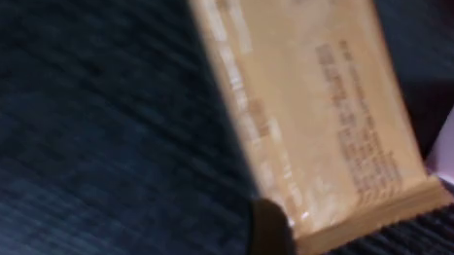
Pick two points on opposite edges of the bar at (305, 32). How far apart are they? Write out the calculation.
Real size ≈ 5.9 cm
Edge pixels: (213, 69), (374, 6)
Apparent size = sqrt((374 - 213)^2 + (69 - 6)^2) = 173 px
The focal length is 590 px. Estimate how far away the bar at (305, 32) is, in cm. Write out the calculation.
Distance = focal length * real size / apparent size = 590 * 5.9 / 173 = 20.1 cm
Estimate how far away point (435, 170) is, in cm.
20.6
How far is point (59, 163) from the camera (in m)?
0.190
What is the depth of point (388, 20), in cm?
20.3
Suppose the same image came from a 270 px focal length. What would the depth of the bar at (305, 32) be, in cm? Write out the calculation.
Distance = focal length * real size / apparent size = 270 * 5.9 / 173 = 9.2 cm
